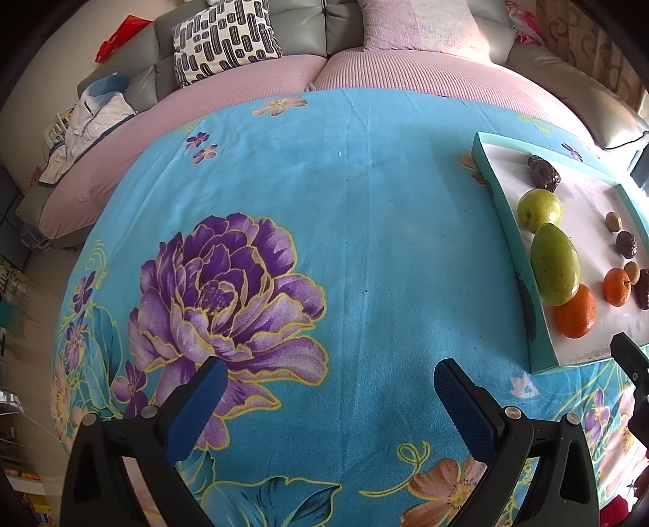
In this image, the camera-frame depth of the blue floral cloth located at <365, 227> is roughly eighteen centimetres.
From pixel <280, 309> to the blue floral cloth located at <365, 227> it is nine centimetres.
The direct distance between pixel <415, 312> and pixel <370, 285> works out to three centimetres.
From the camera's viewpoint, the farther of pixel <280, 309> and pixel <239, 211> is pixel <239, 211>.
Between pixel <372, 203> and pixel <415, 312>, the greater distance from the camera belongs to pixel <372, 203>.
